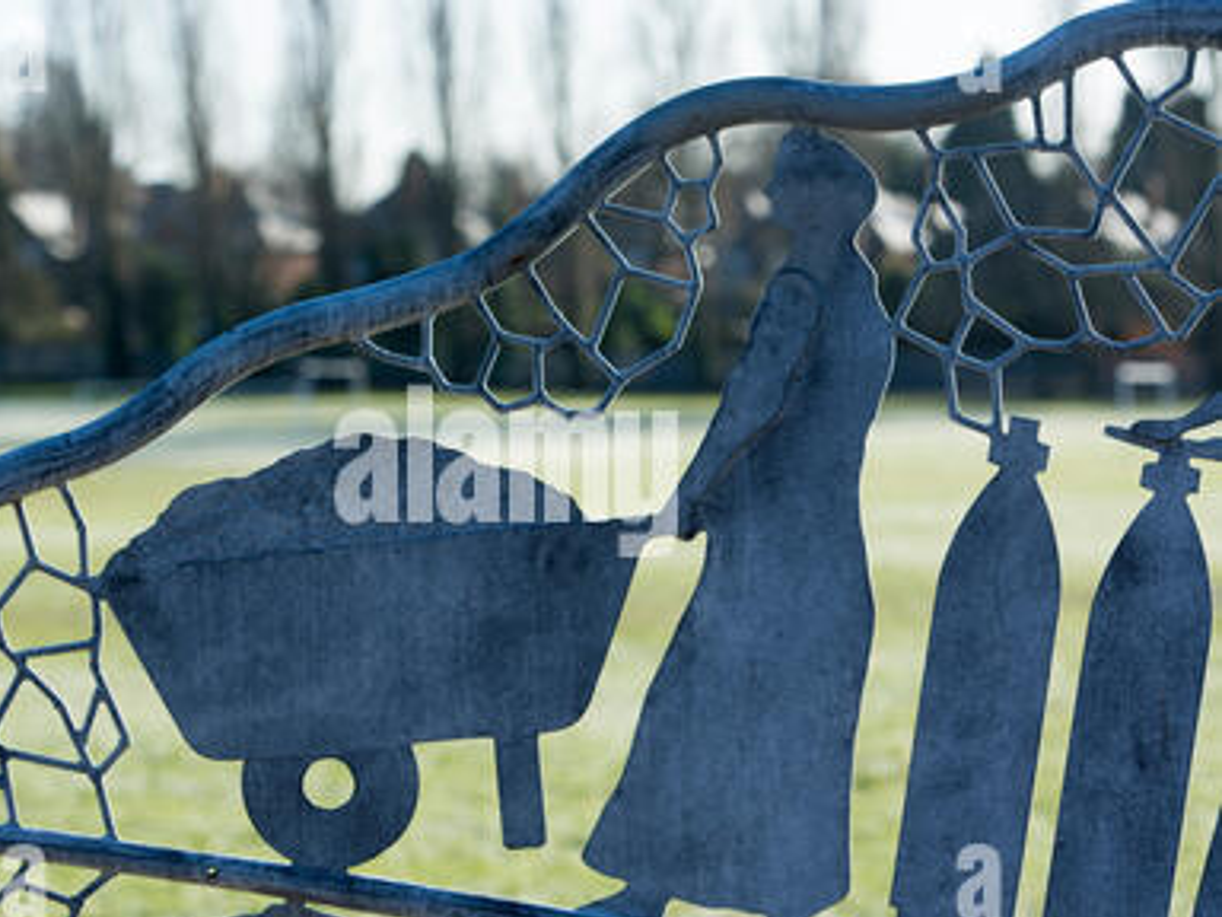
Looking at this photo, what's the depth of the gas cylinder silhouette at <978, 717> (metres)? Approx. 2.01 m.
For this image, determine the depth of the wheelbarrow wheel at <342, 823>. Give it in metres. Approx. 2.13 m.
Depth estimate for the surface at <342, 600>, please. Give it in metres. Approx. 2.09 m.
How far into the scene is the wheelbarrow silhouette at <370, 638>, counting from the camera (metres)? Approx. 2.09 m.
Would you say the surface at <526, 641> sits under 1 m away from the camera? No.
